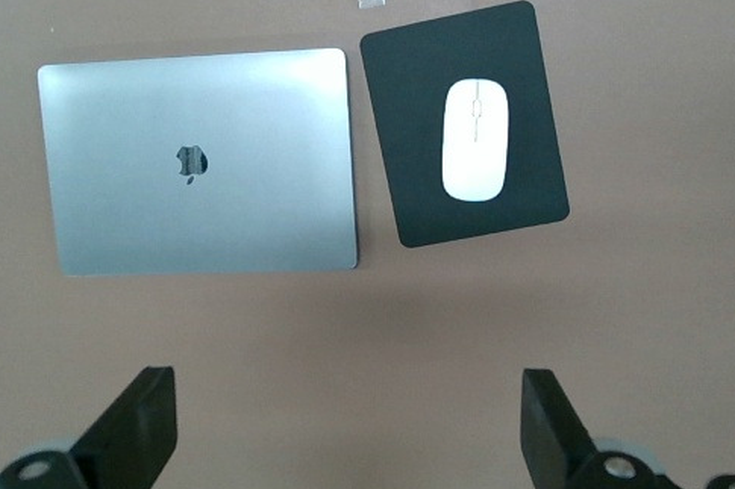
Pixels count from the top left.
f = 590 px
the white mouse horizontal offset from tool tip (inches) = 4 to the right
claw alignment to the silver laptop (inches) = 7 to the left, 1 up
fingers to the white mouse forward along the gripper's axis (inches) = 15
approach-axis distance from fingertips to the silver laptop (inches) = 16
